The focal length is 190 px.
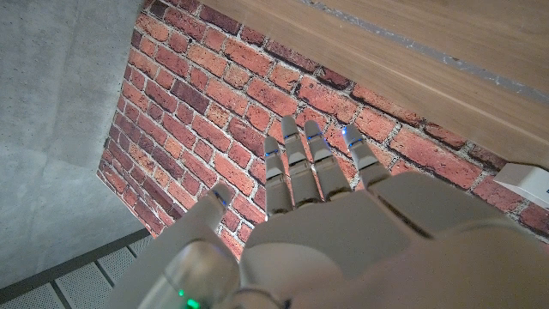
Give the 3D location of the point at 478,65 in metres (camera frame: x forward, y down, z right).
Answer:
(0.220, -0.099, 0.239)

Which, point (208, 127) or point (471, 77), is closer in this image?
point (471, 77)

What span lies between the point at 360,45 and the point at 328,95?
8.67 inches

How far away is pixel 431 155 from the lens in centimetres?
46.9

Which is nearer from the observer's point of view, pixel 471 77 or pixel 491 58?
pixel 491 58

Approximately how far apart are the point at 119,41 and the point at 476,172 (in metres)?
1.279

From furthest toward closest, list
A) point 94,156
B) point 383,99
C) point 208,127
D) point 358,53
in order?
point 94,156
point 208,127
point 383,99
point 358,53

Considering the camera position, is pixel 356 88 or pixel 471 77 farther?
pixel 356 88

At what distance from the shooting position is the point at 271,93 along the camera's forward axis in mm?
609

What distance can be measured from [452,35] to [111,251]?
1.881 meters

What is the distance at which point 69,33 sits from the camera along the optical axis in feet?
2.273

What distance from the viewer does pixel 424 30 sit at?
0.711 ft

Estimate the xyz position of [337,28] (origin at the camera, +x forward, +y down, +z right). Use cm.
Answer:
(31.9, -20.0, 11.2)

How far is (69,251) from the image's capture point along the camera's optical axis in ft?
3.786

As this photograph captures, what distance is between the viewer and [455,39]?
8.06 inches

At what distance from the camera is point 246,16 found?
0.533m

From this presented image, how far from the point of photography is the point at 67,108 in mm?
794

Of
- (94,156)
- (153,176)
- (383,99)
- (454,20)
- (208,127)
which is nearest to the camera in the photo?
(454,20)

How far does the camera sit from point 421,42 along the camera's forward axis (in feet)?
0.777

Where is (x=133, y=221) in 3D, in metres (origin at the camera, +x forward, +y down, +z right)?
(1.440, 0.434, -1.033)

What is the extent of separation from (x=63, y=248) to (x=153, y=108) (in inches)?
40.42

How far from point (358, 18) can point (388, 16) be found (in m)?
0.044

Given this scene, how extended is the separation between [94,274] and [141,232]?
1.211 feet
